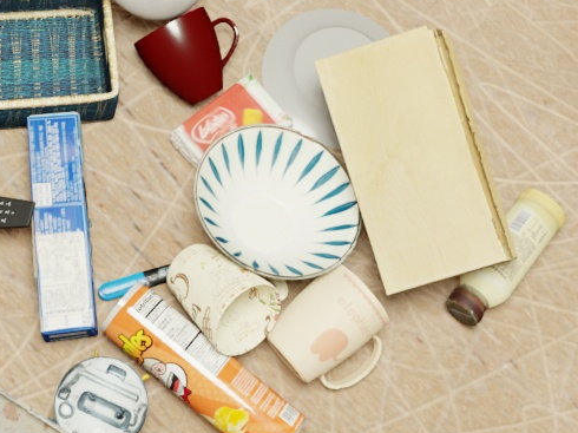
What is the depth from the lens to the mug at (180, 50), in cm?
117.2
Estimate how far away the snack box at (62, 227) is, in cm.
109.1
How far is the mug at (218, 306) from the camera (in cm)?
107.9
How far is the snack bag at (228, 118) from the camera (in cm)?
116.5
